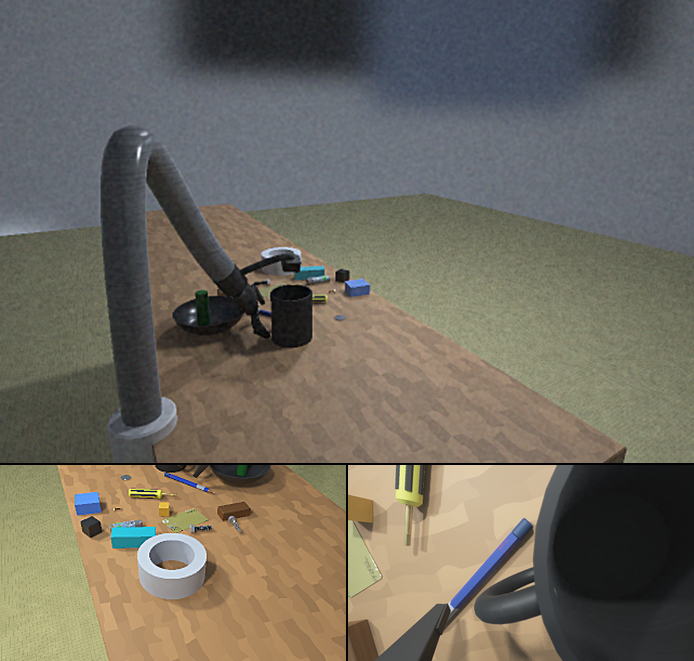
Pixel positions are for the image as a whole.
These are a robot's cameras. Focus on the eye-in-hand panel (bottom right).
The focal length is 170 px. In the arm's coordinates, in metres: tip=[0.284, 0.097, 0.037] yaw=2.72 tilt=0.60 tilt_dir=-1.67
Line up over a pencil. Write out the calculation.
Pencil: at (490, 565)
Going straight down, the gripper lands at: (522, 600)
Offset right in the picture ~ -0.024 m
Offset up in the picture ~ 0.031 m
Picture right, in the arm's axes = (cos(yaw), sin(yaw)) = (cos(2.72), sin(2.72)) = (-0.912, 0.409)
Picture up, in the arm's axes = (-sin(yaw), cos(yaw)) = (-0.409, -0.912)
Move = offset right * picture right + offset up * picture up = -0.024 * (-0.912, 0.409) + 0.031 * (-0.409, -0.912) = (0.009, -0.038) m
New position = tip + move = (0.284, 0.097) + (0.009, -0.038) = (0.293, 0.059) m
Length of the move = sqrt(0.009**2 + (-0.038)**2) = 0.039 m
Lined up before the move (within 0.02 m)? 0.039 >= 0.02, so no
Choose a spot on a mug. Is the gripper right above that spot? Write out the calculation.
Mug: at (608, 565)
Going straight down, the gripper lands at: (522, 600)
Offset right in the picture ~ 0.066 m
Offset up in the picture ~ 0.034 m
Picture right, in the arm's axes = (cos(yaw), sin(yaw)) = (cos(2.72), sin(2.72)) = (-0.912, 0.409)
Picture up, in the arm's axes = (-sin(yaw), cos(yaw)) = (-0.409, -0.912)
Move = offset right * picture right + offset up * picture up = 0.066 * (-0.912, 0.409) + 0.034 * (-0.409, -0.912) = (-0.074, -0.004) m
New position = tip + move = (0.284, 0.097) + (-0.074, -0.004) = (0.210, 0.093) m
Length of the move = sqrt((-0.074)**2 + (-0.004)**2) = 0.074 m
Lined up (within 0.02 m)? 0.074 >= 0.02, so no
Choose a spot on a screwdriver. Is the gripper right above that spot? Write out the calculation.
Screwdriver: at (409, 492)
Going straight down, the gripper lands at: (522, 600)
Offset right in the picture ~ -0.089 m
Offset up in the picture ~ 0.088 m
Picture right, in the arm's axes = (cos(yaw), sin(yaw)) = (cos(2.72), sin(2.72)) = (-0.912, 0.409)
Picture up, in the arm's axes = (-sin(yaw), cos(yaw)) = (-0.409, -0.912)
Move = offset right * picture right + offset up * picture up = -0.089 * (-0.912, 0.409) + 0.088 * (-0.409, -0.912) = (0.045, -0.117) m
New position = tip + move = (0.284, 0.097) + (0.045, -0.117) = (0.329, -0.020) m
Length of the move = sqrt(0.045**2 + (-0.117)**2) = 0.125 m
Lined up (within 0.02 m)? 0.125 >= 0.02, so no
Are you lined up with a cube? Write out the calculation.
Cube: at (360, 509)
Going straight down, the gripper lands at: (522, 600)
Offset right in the picture ~ -0.149 m
Offset up in the picture ~ 0.078 m
Picture right, in the arm's axes = (cos(yaw), sin(yaw)) = (cos(2.72), sin(2.72)) = (-0.912, 0.409)
Picture up, in the arm's axes = (-sin(yaw), cos(yaw)) = (-0.409, -0.912)
Move = offset right * picture right + offset up * picture up = -0.149 * (-0.912, 0.409) + 0.078 * (-0.409, -0.912) = (0.104, -0.132) m
New position = tip + move = (0.284, 0.097) + (0.104, -0.132) = (0.388, -0.035) m
Length of the move = sqrt(0.104**2 + (-0.132)**2) = 0.168 m
Lined up (within 0.02 m)? 0.168 >= 0.02, so no
